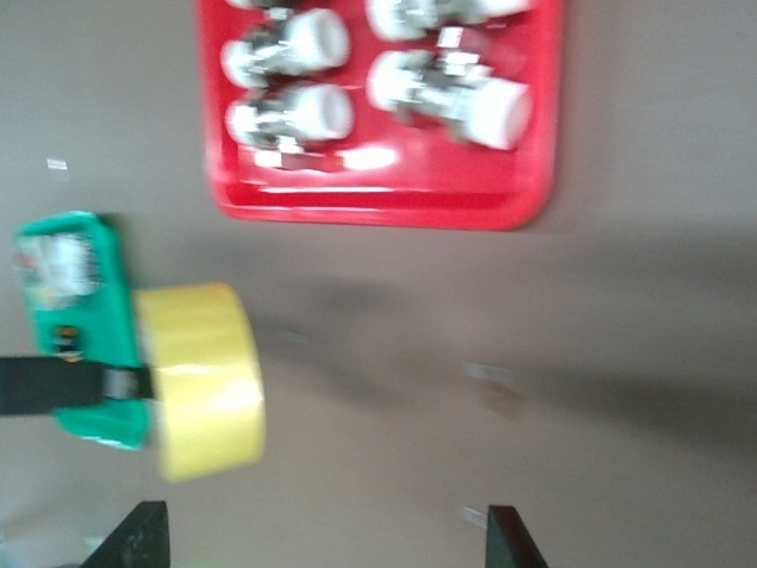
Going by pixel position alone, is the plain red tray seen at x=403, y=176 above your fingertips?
yes
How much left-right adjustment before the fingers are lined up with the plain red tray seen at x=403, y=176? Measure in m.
right: 0.041 m
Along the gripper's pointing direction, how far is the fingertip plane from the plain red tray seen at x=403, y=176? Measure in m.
around 0.284 m
